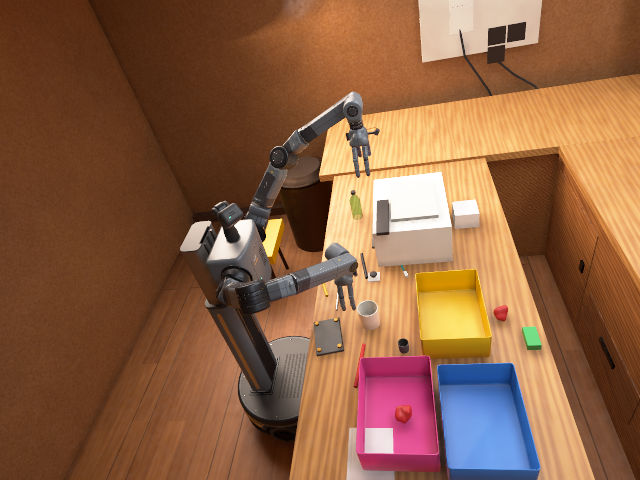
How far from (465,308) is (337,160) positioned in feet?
4.995

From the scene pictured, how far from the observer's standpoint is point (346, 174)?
2.938 m

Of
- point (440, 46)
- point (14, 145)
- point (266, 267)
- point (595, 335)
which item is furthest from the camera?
point (440, 46)

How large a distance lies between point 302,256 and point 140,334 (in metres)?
1.451

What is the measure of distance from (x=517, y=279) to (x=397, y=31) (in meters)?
2.143

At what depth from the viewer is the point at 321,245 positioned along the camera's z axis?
12.481ft

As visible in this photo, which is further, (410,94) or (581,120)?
(410,94)

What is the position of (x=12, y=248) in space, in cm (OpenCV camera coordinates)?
(-174.8, 4.8, 251.7)

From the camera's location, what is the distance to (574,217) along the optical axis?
2577 mm

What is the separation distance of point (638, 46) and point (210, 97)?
324.0 cm

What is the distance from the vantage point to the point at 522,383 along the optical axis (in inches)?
63.35

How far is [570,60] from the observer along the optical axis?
3246 millimetres

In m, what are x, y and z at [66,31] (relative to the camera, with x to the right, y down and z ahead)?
(-1.762, -1.449, 3.077)

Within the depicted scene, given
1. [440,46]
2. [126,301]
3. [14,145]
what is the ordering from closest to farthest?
1. [14,145]
2. [440,46]
3. [126,301]

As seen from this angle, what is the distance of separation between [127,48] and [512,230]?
3.279 m

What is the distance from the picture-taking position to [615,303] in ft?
7.040

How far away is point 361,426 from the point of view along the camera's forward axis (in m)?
1.557

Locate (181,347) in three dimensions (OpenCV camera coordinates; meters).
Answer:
(-1.043, 0.810, 3.334)

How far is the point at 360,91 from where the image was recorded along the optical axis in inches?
140.24

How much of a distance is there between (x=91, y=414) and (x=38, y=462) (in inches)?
17.76

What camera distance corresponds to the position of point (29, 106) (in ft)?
8.916

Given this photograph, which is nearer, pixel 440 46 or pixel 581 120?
pixel 581 120

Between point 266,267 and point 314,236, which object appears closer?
point 266,267
